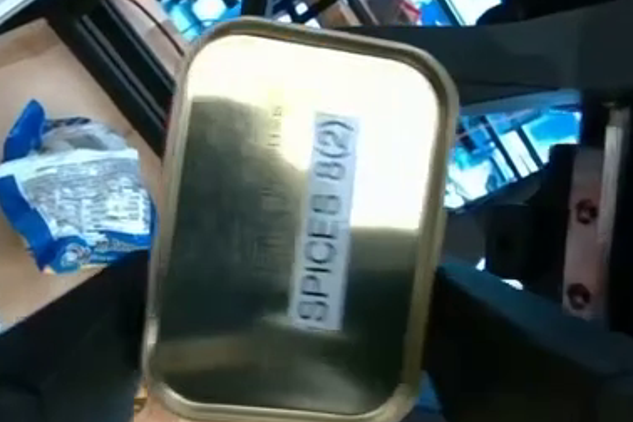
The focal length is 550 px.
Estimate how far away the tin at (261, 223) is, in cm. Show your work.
Real size ~ 4.7 cm
Edge pixels: (160, 211), (440, 245)
Apparent size = sqrt((440 - 160)**2 + (245 - 211)**2) = 282 px
Depth = focal length * real size / apparent size = 550 * 4.7 / 282 = 9.2 cm
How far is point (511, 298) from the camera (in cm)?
8.0
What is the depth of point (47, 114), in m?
0.393
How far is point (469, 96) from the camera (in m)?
0.107
